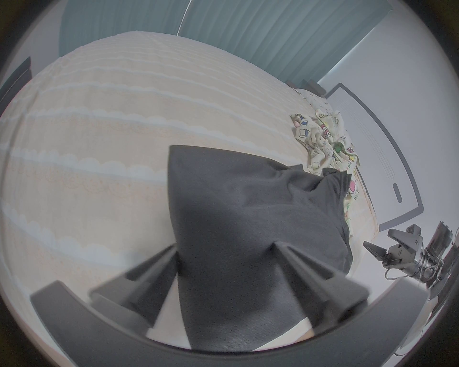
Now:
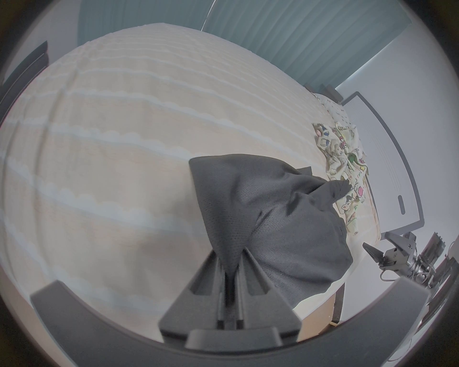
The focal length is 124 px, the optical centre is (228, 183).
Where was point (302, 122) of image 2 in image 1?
[275, 113]
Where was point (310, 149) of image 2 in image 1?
[285, 142]
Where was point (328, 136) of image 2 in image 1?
[307, 125]
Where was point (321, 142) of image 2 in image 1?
[299, 133]
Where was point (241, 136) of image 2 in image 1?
[174, 133]
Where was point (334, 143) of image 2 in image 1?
[315, 133]
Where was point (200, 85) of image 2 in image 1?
[139, 85]
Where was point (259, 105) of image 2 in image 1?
[215, 97]
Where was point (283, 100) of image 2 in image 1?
[252, 92]
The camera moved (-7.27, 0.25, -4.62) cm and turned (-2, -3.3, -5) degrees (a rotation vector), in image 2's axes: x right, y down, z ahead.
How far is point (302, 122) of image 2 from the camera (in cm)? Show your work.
Same point in image 1: (275, 113)
Lens distortion: too large to triangulate
Depth: about 35.6 cm
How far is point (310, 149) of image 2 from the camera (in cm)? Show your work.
Same point in image 1: (285, 142)
Lens distortion: too large to triangulate
Depth: about 29.9 cm
